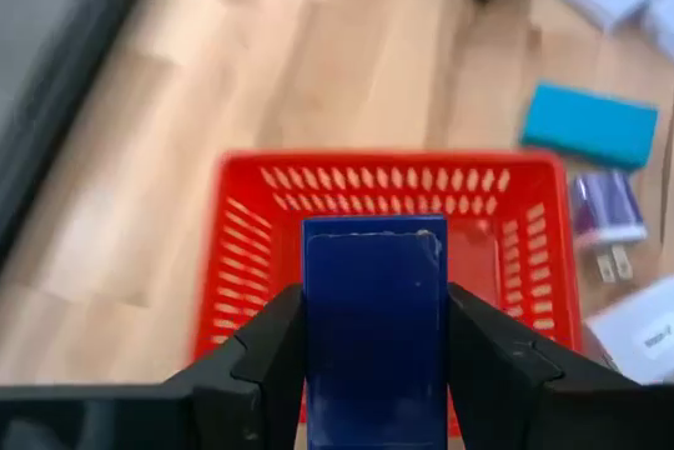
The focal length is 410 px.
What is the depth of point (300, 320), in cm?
8.6
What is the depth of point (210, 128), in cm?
26.0
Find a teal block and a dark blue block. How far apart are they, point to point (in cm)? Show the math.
Teal block: pixel (595, 126), depth ~ 21.3 cm
Dark blue block: pixel (373, 256), depth ~ 9.0 cm
Gap in the image plane ~ 14.3 cm
Depth gap = 21.3 - 9.0 = 12.3 cm
Straight-line distance = sqrt(gap in the image plane**2 + depth gap**2) = sqrt(14.3**2 + 12.3**2) = 18.9 cm
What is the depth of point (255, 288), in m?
0.208
